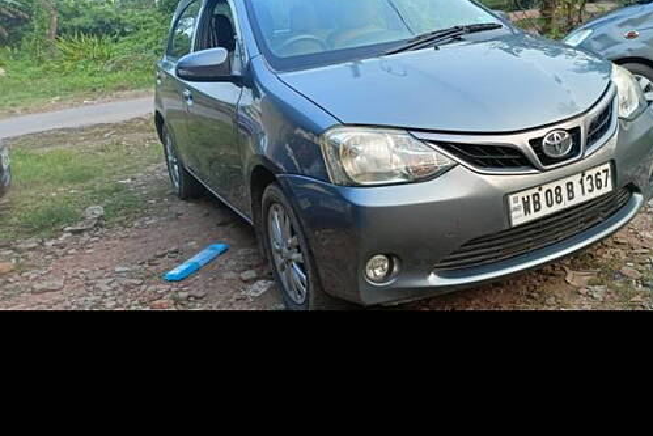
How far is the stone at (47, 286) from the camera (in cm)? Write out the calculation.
Edges: (31, 287), (64, 283)
Actual span ≈ 19.7 cm
Span in pixels = √((64 - 31)² + (287 - 283)²) = 33 px
Focal length ≈ 640 px
Distance = focal length × actual span / span in pixels = 640 × 19.7 / 33 = 382.1 cm
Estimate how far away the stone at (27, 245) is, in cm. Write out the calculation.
Edges: (11, 247), (40, 242)
Actual span ≈ 20.8 cm
Span in pixels = √((40 - 11)² + (247 - 242)²) = 29 px
Distance = focal length × actual span / span in pixels = 640 × 20.8 / 29 = 459.0 cm
